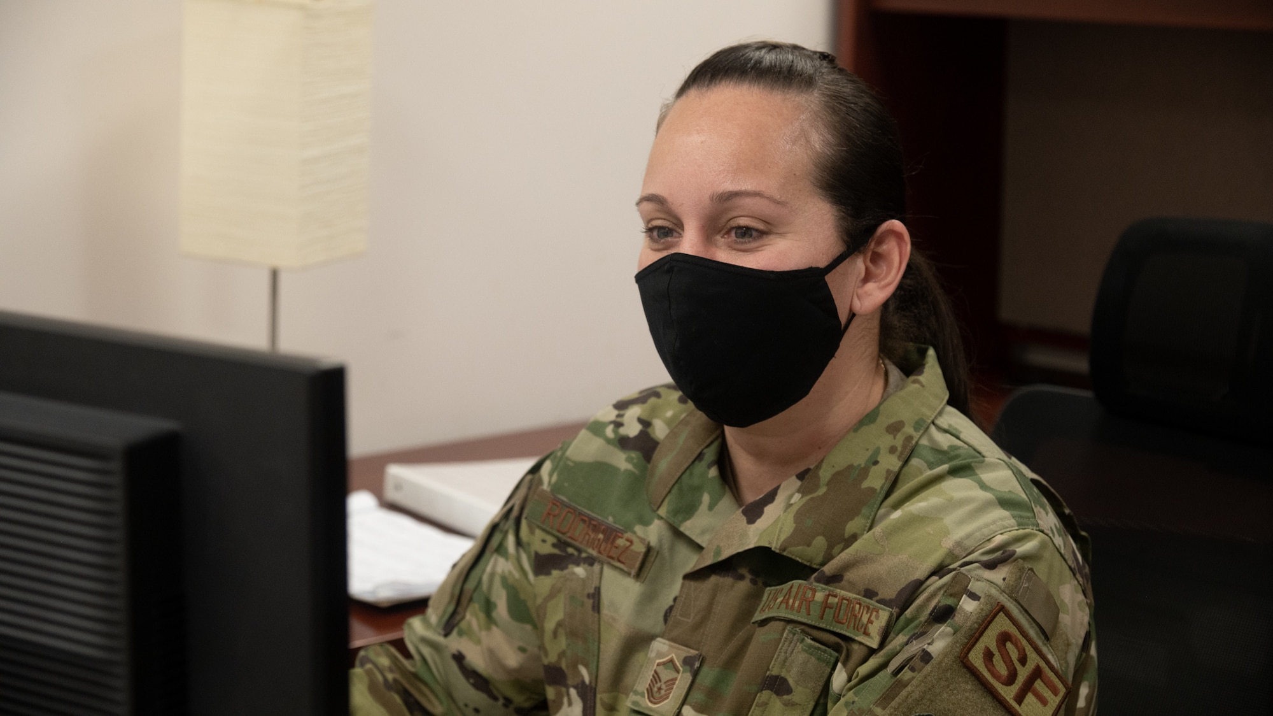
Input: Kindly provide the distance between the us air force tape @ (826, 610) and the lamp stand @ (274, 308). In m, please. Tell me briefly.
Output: 0.77 metres
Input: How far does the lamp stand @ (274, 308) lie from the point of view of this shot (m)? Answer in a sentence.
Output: The depth is 1.74 metres.
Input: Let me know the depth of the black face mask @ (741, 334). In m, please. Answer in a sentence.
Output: The camera is 1.21 metres from the black face mask @ (741, 334).
